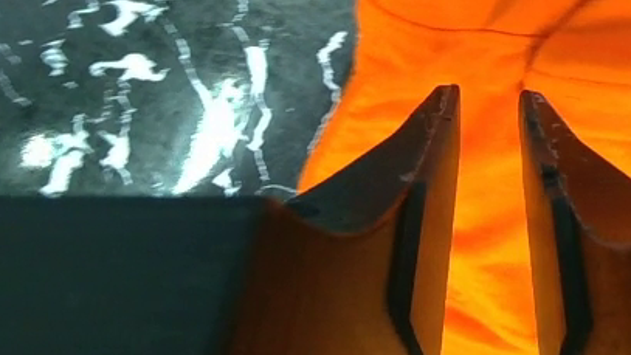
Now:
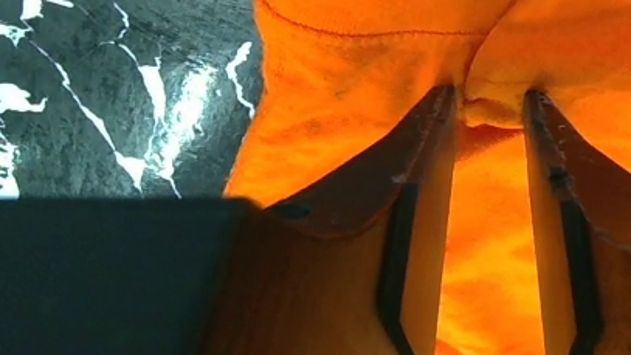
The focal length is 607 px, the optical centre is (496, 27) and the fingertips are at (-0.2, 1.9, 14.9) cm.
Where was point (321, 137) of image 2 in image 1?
[397, 117]
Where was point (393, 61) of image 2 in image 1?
[467, 54]
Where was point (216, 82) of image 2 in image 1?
[309, 65]
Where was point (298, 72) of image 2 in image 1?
[389, 56]
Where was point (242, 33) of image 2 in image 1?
[339, 23]
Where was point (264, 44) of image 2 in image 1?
[360, 32]
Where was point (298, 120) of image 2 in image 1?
[382, 99]
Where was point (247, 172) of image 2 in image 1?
[333, 143]
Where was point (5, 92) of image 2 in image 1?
[133, 61]
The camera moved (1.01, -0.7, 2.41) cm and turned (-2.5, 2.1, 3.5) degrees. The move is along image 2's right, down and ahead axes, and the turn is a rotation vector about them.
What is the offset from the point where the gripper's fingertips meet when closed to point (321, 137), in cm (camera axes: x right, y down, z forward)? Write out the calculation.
In image 1: (397, 117)
Lens distortion: small
Corrected for the turn = (397, 117) rotated by (2.5, -2.1, -3.5) degrees = (380, 97)
Parallax in x = 380 - 321 = 59 px
Pixels from centre = 380 - 496 = -116 px
Depth = (focal length * move right - pixels from centre * move ahead) / parallax = (607 * 1.01 - (-116) * 2.41) / 59 = (613.07 - (-279.56)) / 59 = 892.63 / 59 = 15.1 cm
Right of the camera = (x - centre x) * depth / focal length = (321 - 496) * 15.1 / 607 = -4.4 cm
Down from the camera = (y - centre y) * depth / focal length = (137 - 27) * 15.1 / 607 = 2.7 cm
Offset = (right, down, depth) - fingertips = (-4.4, 2.7, 15.1) - (-0.2, 1.9, 14.9) = (-4.2, 0.8, 0.2) cm
Between the fingers? maybe
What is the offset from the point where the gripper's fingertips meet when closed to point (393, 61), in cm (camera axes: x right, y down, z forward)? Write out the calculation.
In image 1: (467, 54)
Lens distortion: small
Corrected for the turn = (467, 54) rotated by (2.5, -2.1, -3.5) degrees = (446, 30)
Parallax in x = 446 - 393 = 53 px
Pixels from centre = 446 - 496 = -50 px
Depth = (focal length * move right - pixels from centre * move ahead) / parallax = (607 * 1.01 - (-50) * 2.41) / 53 = (613.07 - (-120.5)) / 53 = 733.57 / 53 = 13.8 cm
Right of the camera = (x - centre x) * depth / focal length = (393 - 496) * 13.8 / 607 = -2.3 cm
Down from the camera = (y - centre y) * depth / focal length = (61 - 27) * 13.8 / 607 = 0.8 cm
Offset = (right, down, depth) - fingertips = (-2.3, 0.8, 13.8) - (-0.2, 1.9, 14.9) = (-2.1, -1.1, -1.1) cm
Between the fingers? maybe
